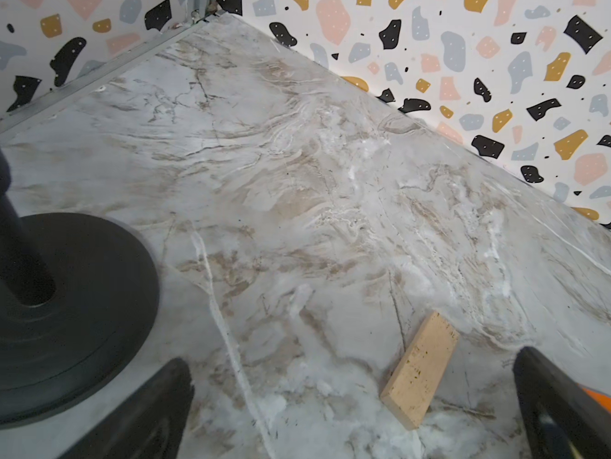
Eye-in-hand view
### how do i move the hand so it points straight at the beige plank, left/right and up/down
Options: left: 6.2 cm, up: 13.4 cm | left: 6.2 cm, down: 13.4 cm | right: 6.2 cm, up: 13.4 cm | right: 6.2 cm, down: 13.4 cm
right: 6.2 cm, down: 13.4 cm

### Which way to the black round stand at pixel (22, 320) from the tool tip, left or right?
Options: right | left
left

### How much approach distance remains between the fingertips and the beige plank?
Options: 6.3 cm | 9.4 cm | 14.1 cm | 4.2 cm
9.4 cm

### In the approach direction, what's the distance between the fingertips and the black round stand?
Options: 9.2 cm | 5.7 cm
5.7 cm

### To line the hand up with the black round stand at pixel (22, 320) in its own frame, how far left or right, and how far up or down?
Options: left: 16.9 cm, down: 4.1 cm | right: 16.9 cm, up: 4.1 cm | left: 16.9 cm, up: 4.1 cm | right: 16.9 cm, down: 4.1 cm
left: 16.9 cm, down: 4.1 cm

